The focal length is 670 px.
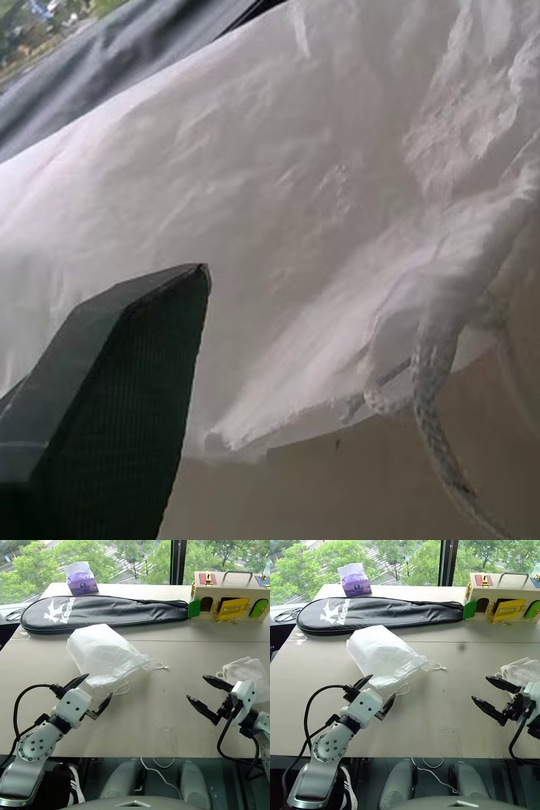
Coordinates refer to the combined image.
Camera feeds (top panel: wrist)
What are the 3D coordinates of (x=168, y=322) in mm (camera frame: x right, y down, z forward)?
(-12, 7, 86)

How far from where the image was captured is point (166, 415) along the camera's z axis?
8.4 centimetres

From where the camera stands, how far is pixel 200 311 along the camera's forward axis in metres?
0.097

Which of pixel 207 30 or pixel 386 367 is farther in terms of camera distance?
pixel 207 30

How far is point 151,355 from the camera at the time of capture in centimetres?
8.0

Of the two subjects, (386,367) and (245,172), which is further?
(245,172)

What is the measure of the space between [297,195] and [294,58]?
0.129 ft

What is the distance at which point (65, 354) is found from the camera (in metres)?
0.074

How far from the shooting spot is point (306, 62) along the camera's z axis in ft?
0.543

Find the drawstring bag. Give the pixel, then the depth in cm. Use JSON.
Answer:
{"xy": [292, 173], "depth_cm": 15.7}

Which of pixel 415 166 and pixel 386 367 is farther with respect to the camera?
pixel 415 166

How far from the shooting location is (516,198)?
10.5cm

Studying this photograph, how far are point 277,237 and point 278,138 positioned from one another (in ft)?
0.091

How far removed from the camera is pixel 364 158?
148mm

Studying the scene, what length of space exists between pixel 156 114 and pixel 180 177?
22 millimetres

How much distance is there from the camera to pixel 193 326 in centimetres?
9.4

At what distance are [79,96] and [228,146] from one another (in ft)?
0.814

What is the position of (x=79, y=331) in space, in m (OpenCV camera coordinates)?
(-0.020, 0.007, 0.077)
